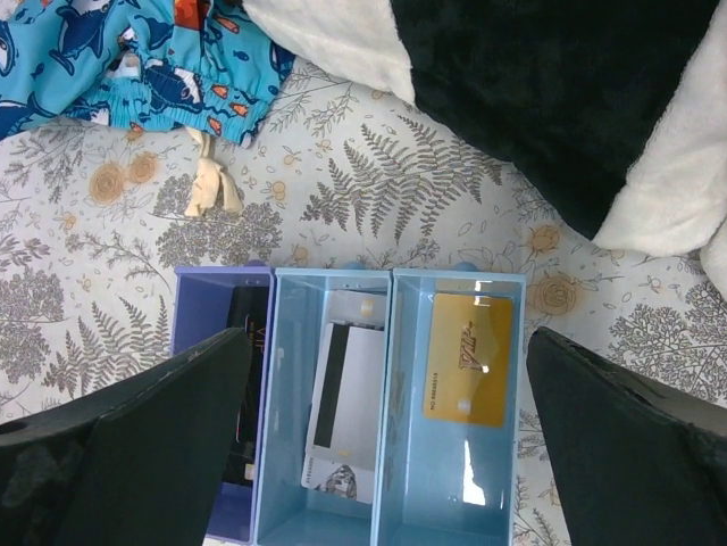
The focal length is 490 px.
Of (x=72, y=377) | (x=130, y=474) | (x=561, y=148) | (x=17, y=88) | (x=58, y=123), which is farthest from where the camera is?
(x=58, y=123)

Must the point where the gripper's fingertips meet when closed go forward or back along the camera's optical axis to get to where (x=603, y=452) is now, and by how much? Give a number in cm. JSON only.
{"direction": "back", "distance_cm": 5.5}

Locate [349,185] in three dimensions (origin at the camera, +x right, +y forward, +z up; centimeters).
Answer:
(-1.1, 38.7, 6.8)

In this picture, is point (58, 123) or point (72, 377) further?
point (58, 123)

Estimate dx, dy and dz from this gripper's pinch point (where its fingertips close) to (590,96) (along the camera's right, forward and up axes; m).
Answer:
(0.100, 0.078, 0.104)

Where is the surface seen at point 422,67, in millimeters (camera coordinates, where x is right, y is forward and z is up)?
(36, 297, 124)

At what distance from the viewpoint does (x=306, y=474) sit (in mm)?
343

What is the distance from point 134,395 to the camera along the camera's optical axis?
94 mm

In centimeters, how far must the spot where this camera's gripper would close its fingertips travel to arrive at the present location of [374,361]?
19.6

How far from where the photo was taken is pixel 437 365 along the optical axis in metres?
0.336

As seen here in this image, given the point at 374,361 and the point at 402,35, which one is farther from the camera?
the point at 374,361

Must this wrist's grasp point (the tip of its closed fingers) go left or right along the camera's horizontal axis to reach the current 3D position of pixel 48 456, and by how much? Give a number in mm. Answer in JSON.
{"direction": "left", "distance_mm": 48}

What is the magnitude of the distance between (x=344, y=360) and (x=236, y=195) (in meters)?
0.170

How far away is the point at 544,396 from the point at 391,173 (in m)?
0.271

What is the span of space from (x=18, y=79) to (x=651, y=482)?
1.630 feet

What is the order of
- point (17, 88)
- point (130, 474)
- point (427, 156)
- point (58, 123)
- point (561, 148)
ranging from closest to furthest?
point (130, 474)
point (561, 148)
point (427, 156)
point (17, 88)
point (58, 123)

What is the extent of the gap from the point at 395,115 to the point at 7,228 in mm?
400

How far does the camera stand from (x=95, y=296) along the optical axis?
45.0cm

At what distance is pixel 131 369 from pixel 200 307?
0.400 ft

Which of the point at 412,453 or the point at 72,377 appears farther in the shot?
the point at 72,377

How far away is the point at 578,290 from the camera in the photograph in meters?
0.322

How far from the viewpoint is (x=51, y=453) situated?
0.066 meters

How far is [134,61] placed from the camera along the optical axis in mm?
435

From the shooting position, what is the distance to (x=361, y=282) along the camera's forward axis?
320mm

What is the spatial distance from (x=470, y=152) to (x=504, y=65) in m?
0.114

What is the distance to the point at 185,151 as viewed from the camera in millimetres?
442

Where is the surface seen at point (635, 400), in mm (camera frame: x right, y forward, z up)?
(48, 84, -23)
